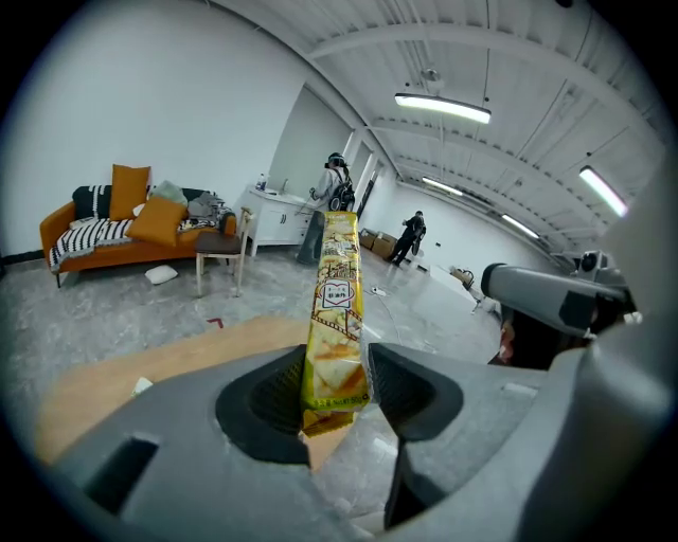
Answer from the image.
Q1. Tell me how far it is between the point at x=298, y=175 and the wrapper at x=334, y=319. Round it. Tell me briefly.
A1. Roughly 2.8 m.

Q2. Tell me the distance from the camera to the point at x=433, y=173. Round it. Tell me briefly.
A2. Roughly 3.5 m.

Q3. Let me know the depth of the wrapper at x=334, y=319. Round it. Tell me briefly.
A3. 0.1 m, roughly.

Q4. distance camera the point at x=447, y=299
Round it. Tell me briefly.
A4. It's 1.9 m away.

